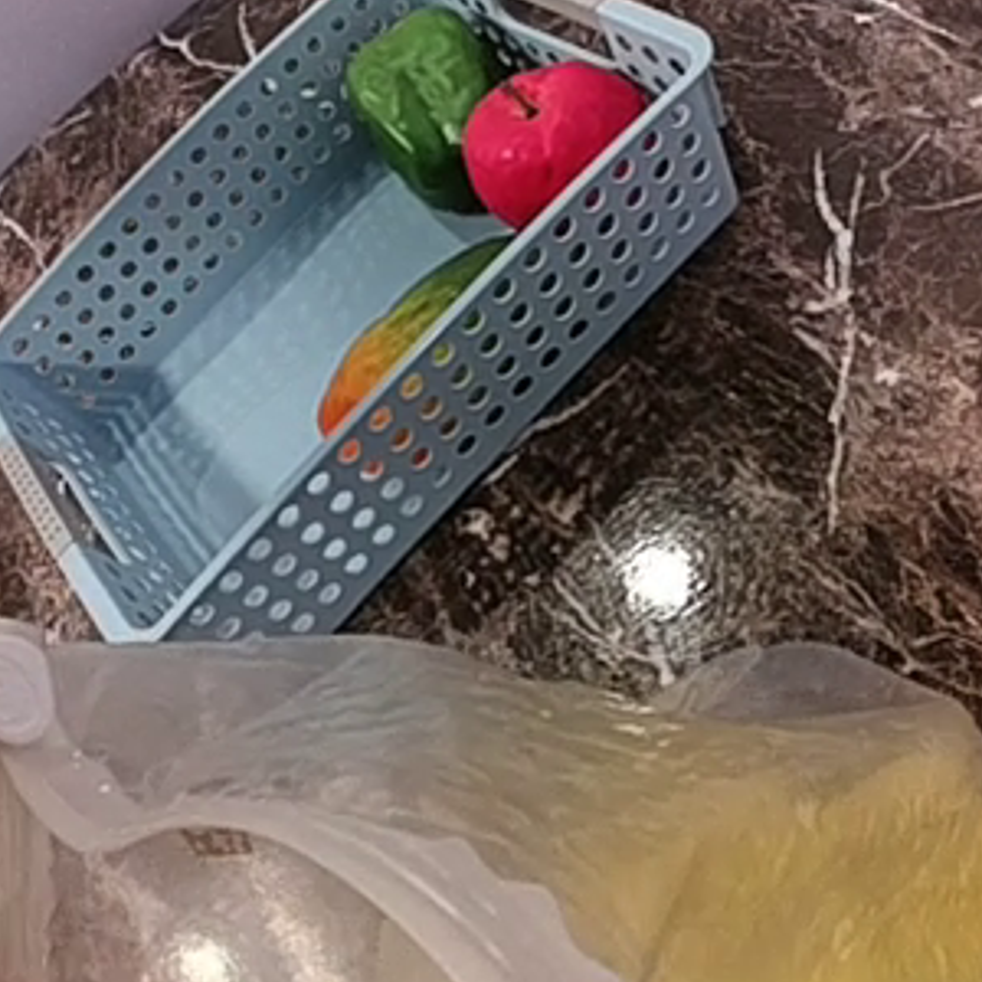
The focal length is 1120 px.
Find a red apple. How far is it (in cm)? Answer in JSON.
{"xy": [541, 126], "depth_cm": 39.7}
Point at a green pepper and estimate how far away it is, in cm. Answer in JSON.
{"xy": [410, 83], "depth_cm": 45.0}
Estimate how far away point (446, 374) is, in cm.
37.3
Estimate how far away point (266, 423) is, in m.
0.474
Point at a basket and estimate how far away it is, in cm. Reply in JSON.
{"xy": [148, 387], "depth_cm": 51.3}
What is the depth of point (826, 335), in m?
0.403
